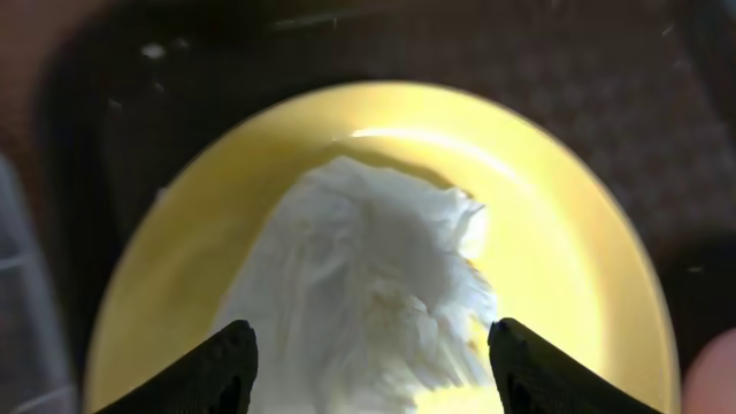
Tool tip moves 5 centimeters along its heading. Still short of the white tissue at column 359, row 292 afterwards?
Nope
